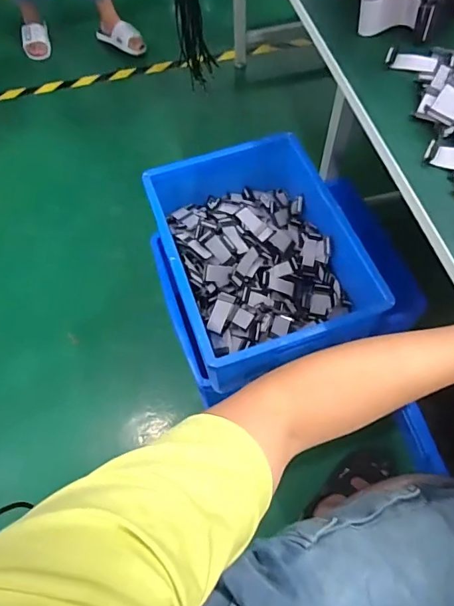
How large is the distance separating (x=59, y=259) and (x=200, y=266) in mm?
752

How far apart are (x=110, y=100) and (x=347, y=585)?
1820 mm

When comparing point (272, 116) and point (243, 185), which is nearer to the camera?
point (243, 185)

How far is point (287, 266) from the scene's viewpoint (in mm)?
978

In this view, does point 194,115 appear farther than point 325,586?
Yes

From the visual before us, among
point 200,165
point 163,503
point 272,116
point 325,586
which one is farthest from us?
point 272,116

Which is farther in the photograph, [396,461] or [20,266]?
[20,266]

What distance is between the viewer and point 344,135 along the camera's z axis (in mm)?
1066

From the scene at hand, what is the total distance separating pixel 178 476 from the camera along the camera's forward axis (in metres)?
0.280

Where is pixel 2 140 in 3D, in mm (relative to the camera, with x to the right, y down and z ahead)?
(-890, -643, 1757)

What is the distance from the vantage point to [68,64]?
1932mm

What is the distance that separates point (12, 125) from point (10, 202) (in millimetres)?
412

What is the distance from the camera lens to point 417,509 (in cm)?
56.0

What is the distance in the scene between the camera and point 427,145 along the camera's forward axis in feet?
1.863

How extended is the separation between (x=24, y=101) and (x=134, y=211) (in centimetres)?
83.7

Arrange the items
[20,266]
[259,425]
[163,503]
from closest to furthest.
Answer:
[163,503] < [259,425] < [20,266]

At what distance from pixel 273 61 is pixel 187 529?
1.899 metres

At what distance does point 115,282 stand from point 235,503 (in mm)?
1268

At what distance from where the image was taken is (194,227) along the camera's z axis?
3.161 ft

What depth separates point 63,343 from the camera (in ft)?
4.839

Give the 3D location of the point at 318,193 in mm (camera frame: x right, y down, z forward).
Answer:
(192, -231, 937)

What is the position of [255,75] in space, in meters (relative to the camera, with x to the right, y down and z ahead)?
(0.117, -0.945, 1.851)

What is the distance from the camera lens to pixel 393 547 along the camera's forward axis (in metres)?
0.501
